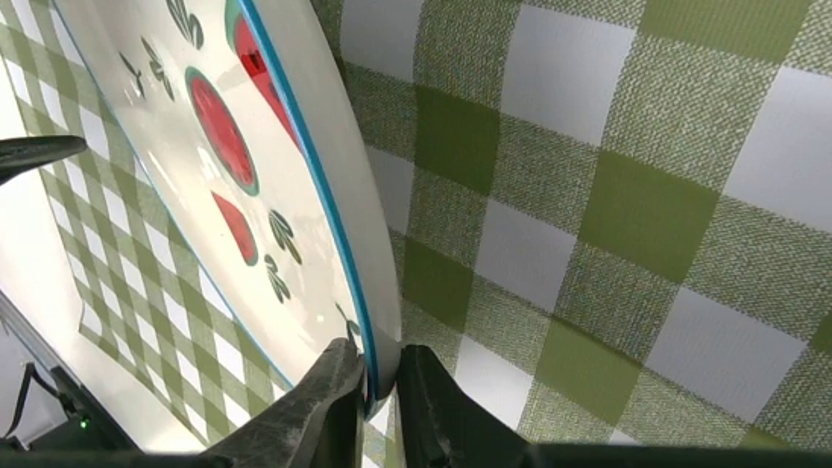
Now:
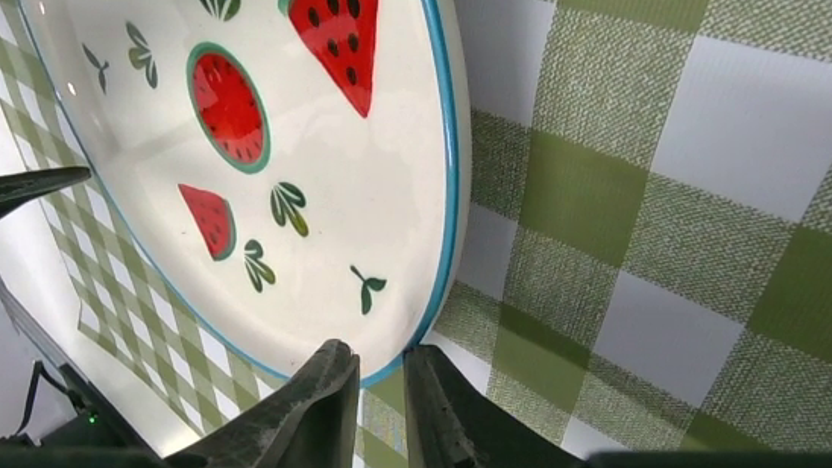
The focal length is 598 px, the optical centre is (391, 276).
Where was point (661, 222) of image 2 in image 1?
[728, 241]
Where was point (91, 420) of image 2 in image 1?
[83, 424]
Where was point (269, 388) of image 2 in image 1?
[283, 391]
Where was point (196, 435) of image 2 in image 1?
[201, 440]
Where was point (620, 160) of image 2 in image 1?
[691, 182]
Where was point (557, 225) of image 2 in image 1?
[619, 242]
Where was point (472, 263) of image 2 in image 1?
[524, 276]
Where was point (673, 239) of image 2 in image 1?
[740, 258]
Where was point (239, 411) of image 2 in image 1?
[250, 415]
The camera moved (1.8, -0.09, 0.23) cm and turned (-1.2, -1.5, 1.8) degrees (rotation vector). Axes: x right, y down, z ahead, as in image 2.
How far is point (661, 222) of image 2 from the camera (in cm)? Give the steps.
Match in image 1: (728, 241)
Lens distortion: small
Corrected for the turn = (728, 241) rotated by (1.2, 1.5, -1.8) degrees = (748, 217)
Shift in x = 748 - 661 = 87 px
Pixels from centre = 748 - 391 = 357 px
Depth = (focal length × move right - pixels from centre × move ahead) / shift = (598 × 1.8 - 357 × 0.23) / 87 = (1076.4 - 82.11) / 87 = 994.29 / 87 = 11.4 cm
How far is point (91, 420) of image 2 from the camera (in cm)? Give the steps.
Match in image 1: (83, 424)
Lens distortion: small
Corrected for the turn = (83, 424) rotated by (1.2, 1.5, -1.8) degrees = (109, 418)
Shift in x = 109 - 91 = 18 px
Pixels from centre = 109 - 391 = -282 px
Depth = (focal length × move right - pixels from centre × move ahead) / shift = (598 × 1.8 - (-282) × 0.23) / 18 = (1076.4 - (-64.86)) / 18 = 1141.26 / 18 = 63.4 cm
